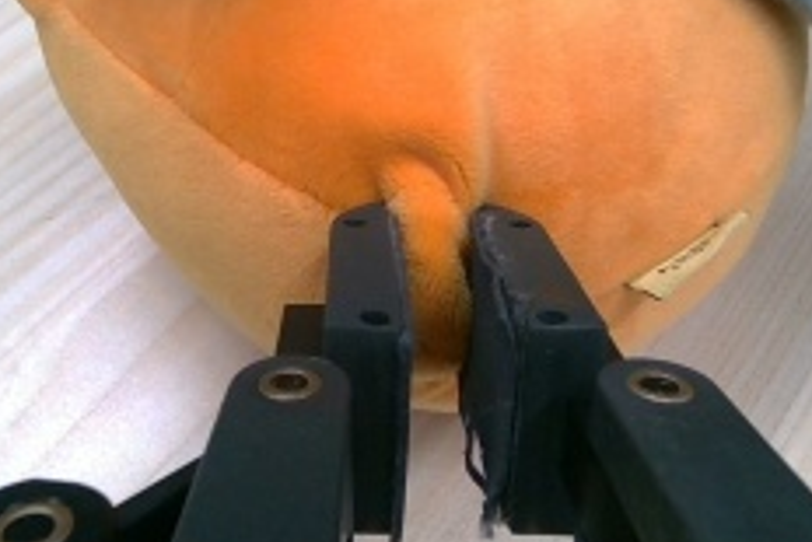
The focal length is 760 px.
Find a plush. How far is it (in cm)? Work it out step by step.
Position in the image: (449, 57)
Opposite edges: (102, 164), (800, 118)
Span in pixels = sqrt((800 - 102)^2 + (164 - 118)^2) = 700 px
Real span: about 10.8 cm
Depth = focal length * real span / span in pixels = 760 * 10.8 / 700 = 11.7 cm
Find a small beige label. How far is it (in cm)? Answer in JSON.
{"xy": [680, 267], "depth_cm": 11.1}
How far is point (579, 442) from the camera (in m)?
0.076
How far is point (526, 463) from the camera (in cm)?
7.9
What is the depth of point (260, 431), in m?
0.064
